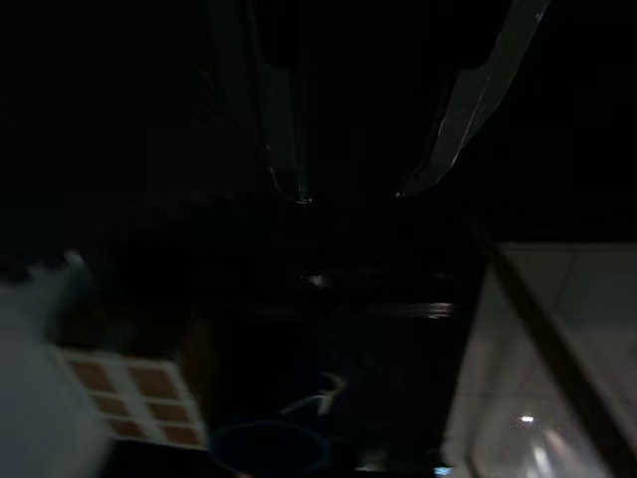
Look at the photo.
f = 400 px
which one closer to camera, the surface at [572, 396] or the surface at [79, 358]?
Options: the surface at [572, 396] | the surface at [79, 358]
the surface at [572, 396]

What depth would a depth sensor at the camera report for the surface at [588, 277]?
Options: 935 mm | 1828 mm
935 mm

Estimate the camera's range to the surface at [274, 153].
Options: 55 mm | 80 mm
80 mm

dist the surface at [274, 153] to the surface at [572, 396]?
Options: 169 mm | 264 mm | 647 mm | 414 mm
647 mm

